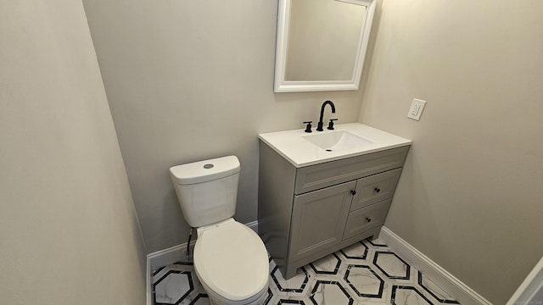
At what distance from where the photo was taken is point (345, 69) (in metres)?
1.57

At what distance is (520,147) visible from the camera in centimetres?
103

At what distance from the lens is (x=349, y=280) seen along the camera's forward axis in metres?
1.46

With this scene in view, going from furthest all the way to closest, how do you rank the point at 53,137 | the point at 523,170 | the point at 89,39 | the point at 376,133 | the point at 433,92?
1. the point at 376,133
2. the point at 433,92
3. the point at 523,170
4. the point at 89,39
5. the point at 53,137

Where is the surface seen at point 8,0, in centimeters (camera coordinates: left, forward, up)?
(46, 38, 27)

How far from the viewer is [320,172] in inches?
46.6

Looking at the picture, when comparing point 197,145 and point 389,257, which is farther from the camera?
point 389,257

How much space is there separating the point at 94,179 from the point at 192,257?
111 cm

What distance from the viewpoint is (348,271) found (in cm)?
153

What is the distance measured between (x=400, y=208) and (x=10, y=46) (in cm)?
195

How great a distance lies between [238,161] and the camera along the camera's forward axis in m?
1.36

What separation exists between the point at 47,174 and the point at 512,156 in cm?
171

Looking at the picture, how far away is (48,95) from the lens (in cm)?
48

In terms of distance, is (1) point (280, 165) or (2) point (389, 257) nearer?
(1) point (280, 165)

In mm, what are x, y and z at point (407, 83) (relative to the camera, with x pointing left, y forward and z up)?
(-876, 1418, 445)

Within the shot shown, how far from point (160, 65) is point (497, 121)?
167 centimetres

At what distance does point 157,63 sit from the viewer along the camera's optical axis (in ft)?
3.48

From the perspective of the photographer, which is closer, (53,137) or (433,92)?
(53,137)

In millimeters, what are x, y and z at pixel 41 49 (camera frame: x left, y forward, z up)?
(507, 485, 227)

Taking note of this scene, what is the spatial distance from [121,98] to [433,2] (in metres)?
1.72

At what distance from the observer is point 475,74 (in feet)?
3.67

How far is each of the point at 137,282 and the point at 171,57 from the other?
110cm

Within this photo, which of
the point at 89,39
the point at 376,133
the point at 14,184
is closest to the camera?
the point at 14,184
